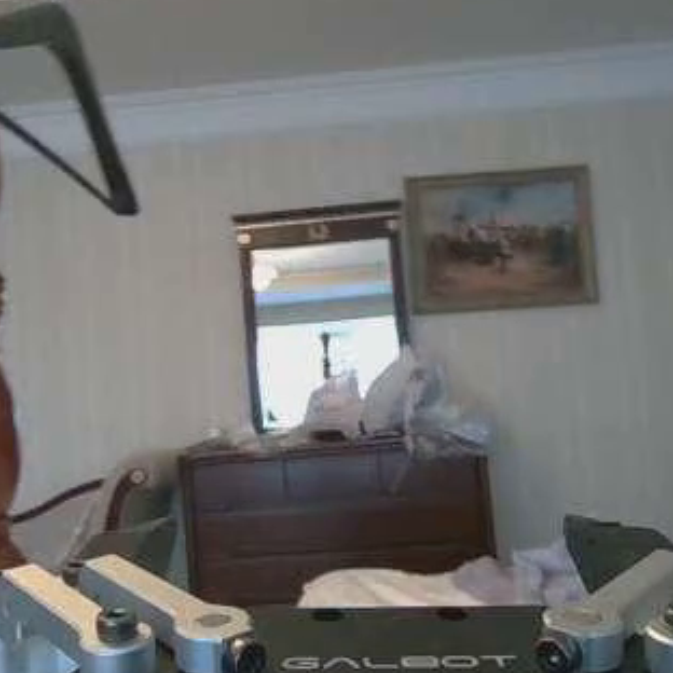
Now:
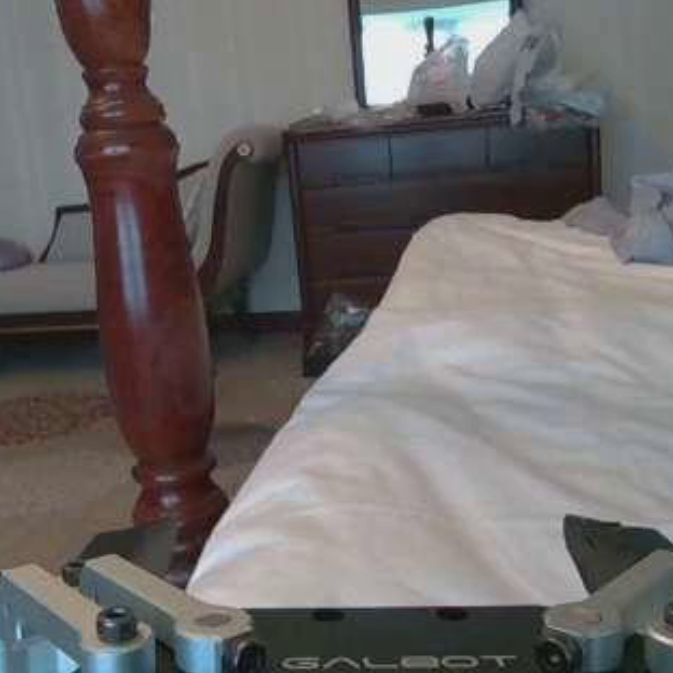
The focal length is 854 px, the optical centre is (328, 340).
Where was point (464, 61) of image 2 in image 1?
[357, 388]
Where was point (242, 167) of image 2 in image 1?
[135, 493]
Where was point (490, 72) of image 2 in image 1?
[381, 401]
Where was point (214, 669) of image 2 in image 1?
moved
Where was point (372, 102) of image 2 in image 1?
[268, 425]
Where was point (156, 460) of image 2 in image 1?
out of view
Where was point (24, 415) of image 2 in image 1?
out of view
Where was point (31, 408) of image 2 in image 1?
out of view
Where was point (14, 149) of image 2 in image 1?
out of view
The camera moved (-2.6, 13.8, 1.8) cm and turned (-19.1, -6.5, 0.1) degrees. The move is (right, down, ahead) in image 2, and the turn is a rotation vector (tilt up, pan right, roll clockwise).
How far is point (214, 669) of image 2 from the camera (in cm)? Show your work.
In image 1: it moved, so can't triangulate
Estimated depth ≈ 12.8 cm
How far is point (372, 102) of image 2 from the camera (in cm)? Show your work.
In image 1: (268, 425)
Lens distortion: small
Without the rotation = (268, 425) rotated by (19.1, 6.5, -0.1) degrees = (366, 136)
Parallax in y = 136 - 102 = 34 px
Pixels from centre = 136 - 340 = -204 px
Depth = (focal length · move down - pixels from centre · move ahead) / parallax = (854 · 13.8 - (-204) · 1.8) / 34 = (11785.2 - (-367.2)) / 34 = 12152.4 / 34 = 357.4 cm
